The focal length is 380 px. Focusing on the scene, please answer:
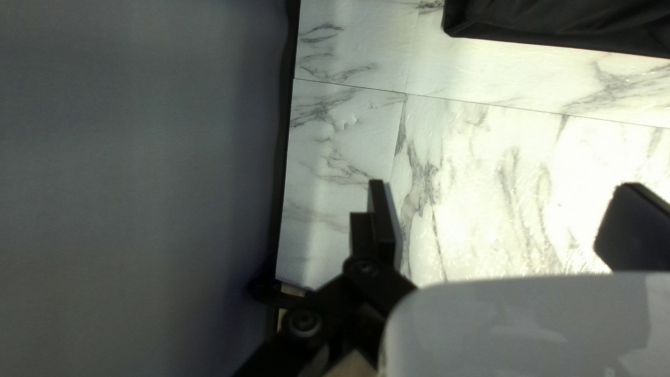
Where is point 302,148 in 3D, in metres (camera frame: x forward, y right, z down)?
(0.537, -0.049, -0.070)

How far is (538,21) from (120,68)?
40.8 cm

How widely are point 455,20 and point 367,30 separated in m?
0.10

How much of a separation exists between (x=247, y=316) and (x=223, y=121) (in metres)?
0.33

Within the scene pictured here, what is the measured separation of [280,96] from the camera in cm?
53.2

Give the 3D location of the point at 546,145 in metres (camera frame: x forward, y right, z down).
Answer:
(0.421, 0.235, -0.058)

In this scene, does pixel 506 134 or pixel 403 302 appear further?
pixel 506 134

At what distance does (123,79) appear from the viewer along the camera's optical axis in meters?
0.32

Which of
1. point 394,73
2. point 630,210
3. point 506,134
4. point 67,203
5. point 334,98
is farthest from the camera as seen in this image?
point 334,98

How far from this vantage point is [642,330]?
6.6cm

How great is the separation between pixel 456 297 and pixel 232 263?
0.50m

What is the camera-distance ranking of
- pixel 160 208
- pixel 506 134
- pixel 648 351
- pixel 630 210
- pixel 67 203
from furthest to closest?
pixel 506 134, pixel 160 208, pixel 67 203, pixel 630 210, pixel 648 351

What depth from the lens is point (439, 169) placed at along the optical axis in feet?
1.54

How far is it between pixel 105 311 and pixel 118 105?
198mm

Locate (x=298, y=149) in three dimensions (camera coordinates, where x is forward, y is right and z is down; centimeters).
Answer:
(54.0, -5.5, -6.9)

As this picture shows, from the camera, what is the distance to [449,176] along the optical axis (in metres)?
0.47

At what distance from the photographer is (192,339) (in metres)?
0.50

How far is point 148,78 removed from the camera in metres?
0.34

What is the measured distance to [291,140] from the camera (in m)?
0.54

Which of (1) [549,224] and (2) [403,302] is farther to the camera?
(1) [549,224]

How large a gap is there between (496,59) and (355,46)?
0.17 metres

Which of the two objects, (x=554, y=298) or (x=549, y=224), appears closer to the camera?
(x=554, y=298)

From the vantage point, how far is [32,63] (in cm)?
26.1
